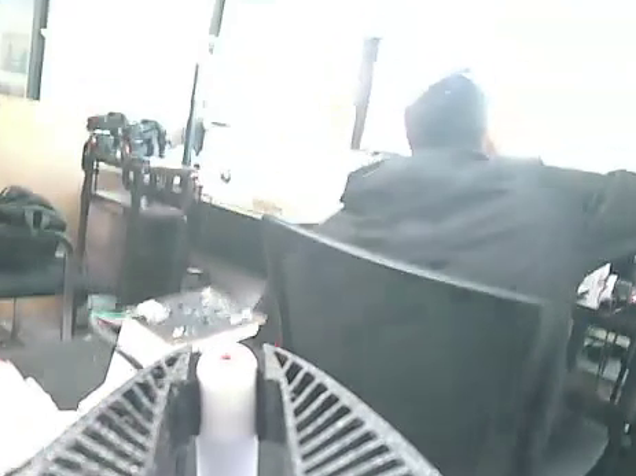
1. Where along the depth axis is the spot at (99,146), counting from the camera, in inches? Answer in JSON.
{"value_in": 85.7}
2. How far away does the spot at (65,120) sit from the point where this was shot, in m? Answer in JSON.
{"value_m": 2.337}
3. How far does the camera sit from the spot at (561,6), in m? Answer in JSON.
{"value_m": 2.338}
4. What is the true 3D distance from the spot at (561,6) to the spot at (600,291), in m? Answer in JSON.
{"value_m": 1.403}
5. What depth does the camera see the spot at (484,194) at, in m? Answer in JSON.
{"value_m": 0.909}
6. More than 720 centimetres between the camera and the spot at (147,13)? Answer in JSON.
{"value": false}
